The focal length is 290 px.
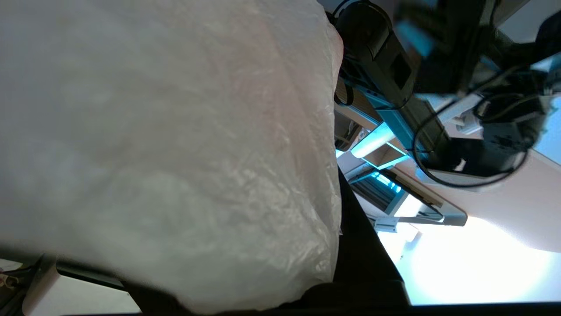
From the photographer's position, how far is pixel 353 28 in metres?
0.333

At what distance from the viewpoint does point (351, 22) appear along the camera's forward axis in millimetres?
334

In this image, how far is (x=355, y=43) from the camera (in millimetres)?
333

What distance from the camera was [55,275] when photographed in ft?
1.066

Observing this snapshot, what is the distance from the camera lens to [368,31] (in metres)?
0.326

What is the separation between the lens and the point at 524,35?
389 mm
